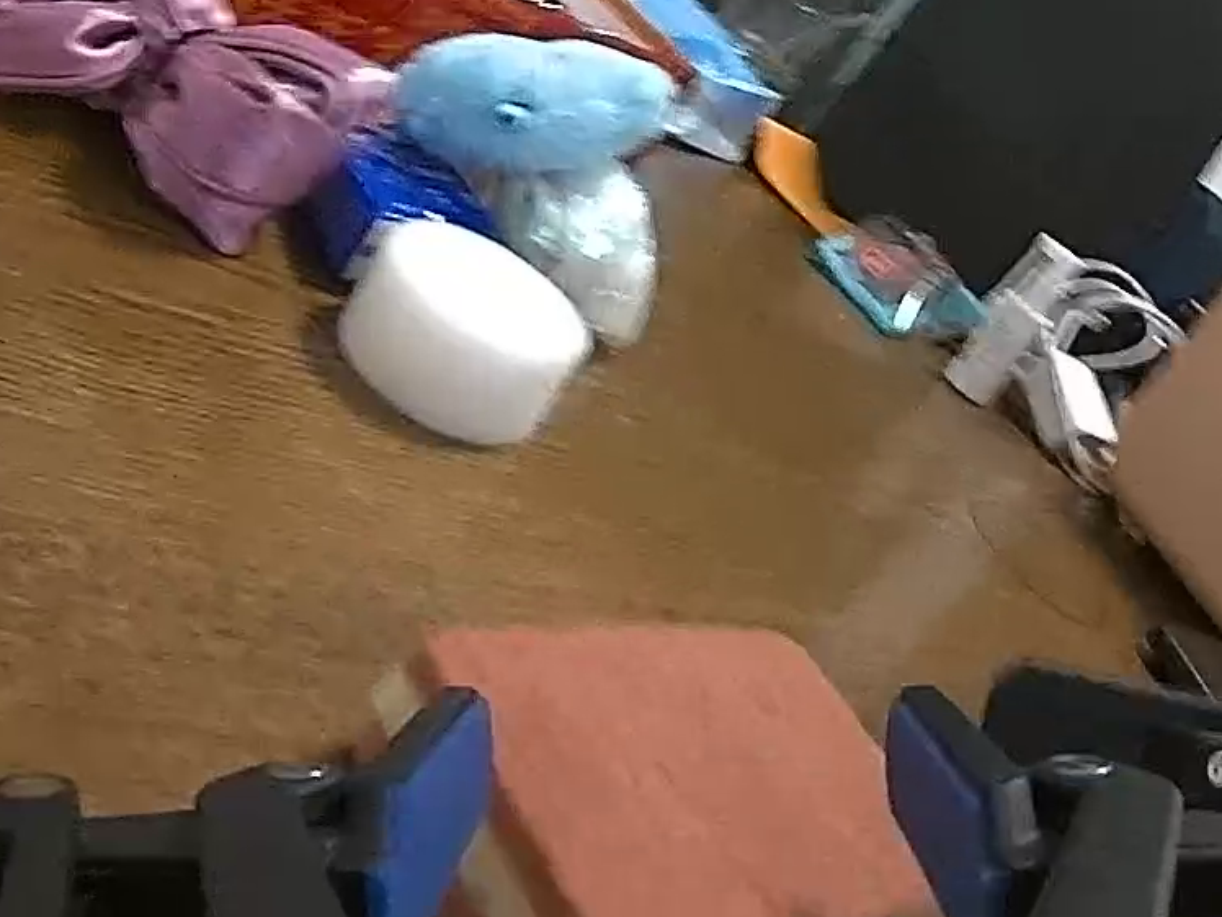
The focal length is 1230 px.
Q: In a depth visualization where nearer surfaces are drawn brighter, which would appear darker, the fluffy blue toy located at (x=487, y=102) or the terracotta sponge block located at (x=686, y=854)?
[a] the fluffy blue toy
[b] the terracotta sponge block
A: [a]
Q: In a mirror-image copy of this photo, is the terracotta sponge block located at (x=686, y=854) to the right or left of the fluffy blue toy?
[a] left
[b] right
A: [a]
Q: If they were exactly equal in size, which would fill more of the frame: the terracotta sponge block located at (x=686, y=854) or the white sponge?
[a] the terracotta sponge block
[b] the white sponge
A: [a]
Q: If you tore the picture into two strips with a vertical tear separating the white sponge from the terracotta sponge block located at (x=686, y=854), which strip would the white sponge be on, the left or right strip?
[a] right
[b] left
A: [b]
